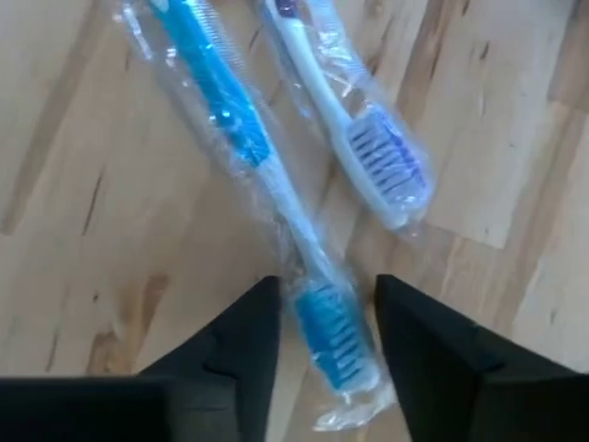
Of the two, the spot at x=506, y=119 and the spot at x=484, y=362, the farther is the spot at x=506, y=119.
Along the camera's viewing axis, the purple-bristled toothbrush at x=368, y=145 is 10.4 centimeters out.
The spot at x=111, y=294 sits 10.2 centimeters from the camera.
